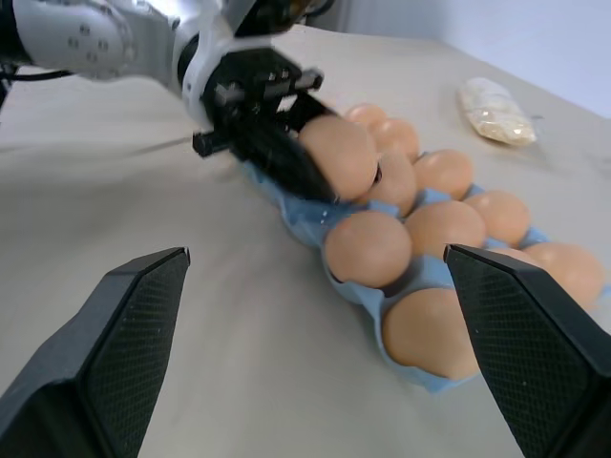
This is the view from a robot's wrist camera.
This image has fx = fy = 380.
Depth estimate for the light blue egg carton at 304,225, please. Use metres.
It's 0.236 m away.
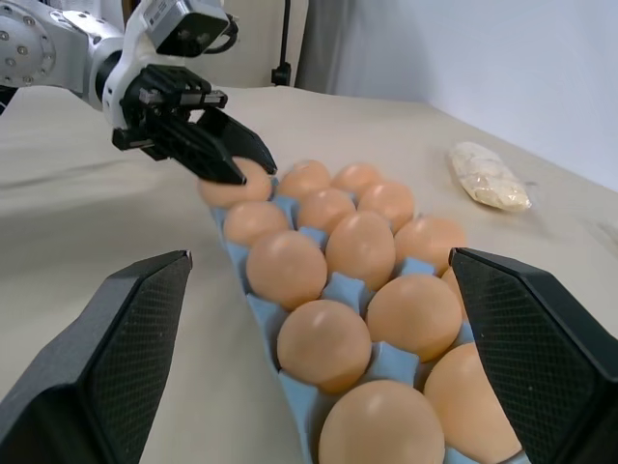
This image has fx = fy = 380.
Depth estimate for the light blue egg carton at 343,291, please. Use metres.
It's 0.206 m away.
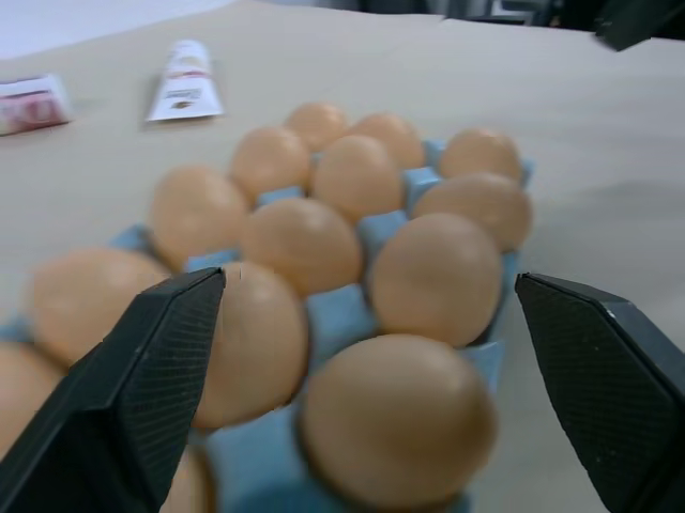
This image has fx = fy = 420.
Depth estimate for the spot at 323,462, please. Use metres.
It's 0.092 m away.
